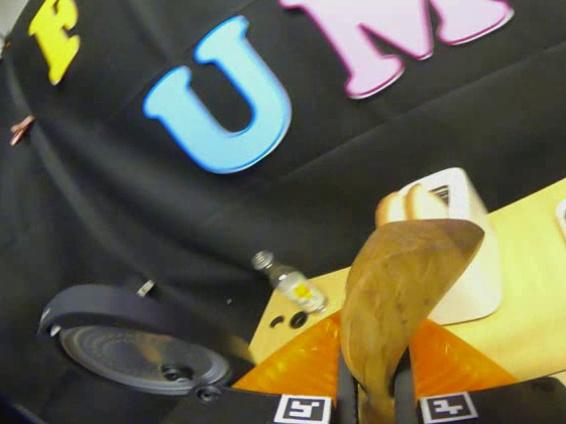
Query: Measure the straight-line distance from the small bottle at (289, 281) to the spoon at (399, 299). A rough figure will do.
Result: Around 57 centimeters, point to point.
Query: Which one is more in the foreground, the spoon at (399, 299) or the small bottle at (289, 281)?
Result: The closer one is the spoon.
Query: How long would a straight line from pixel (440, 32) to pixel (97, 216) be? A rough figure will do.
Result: About 106 centimeters.
